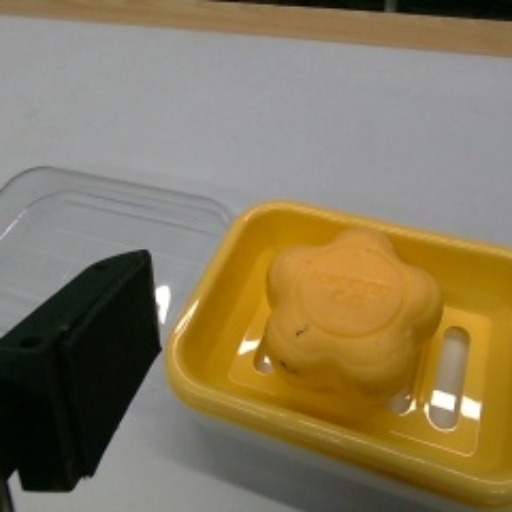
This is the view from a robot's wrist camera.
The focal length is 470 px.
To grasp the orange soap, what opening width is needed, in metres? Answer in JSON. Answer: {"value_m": 0.060}
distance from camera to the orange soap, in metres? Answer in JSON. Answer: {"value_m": 0.154}
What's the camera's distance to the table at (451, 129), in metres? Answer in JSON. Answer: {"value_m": 0.277}
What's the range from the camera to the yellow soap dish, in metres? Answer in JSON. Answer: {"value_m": 0.173}
